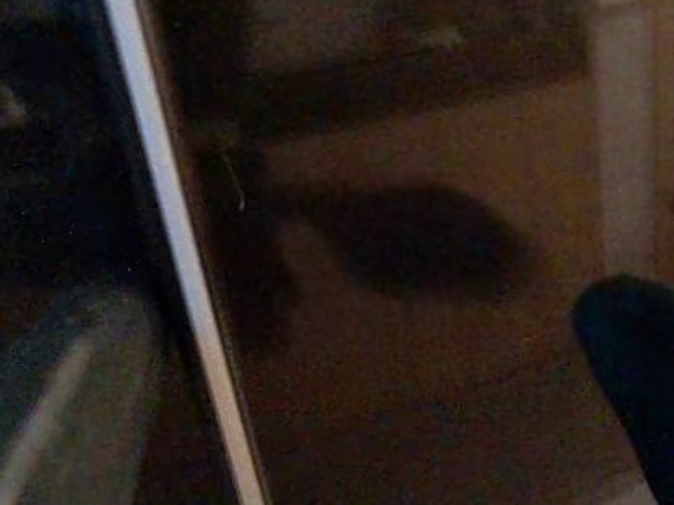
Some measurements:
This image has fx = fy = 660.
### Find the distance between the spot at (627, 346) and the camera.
Around 3.4 inches.

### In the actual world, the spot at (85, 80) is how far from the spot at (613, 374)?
Around 3.3 inches.

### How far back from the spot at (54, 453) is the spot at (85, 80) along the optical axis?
Around 1.1 inches.

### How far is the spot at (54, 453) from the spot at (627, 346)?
Around 2.8 inches.

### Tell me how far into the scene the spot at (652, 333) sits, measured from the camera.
Around 3.3 inches.

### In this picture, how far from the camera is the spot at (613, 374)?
Around 3.5 inches.

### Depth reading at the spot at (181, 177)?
Around 3.4 inches.

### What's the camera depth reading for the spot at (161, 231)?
Around 3.6 inches.

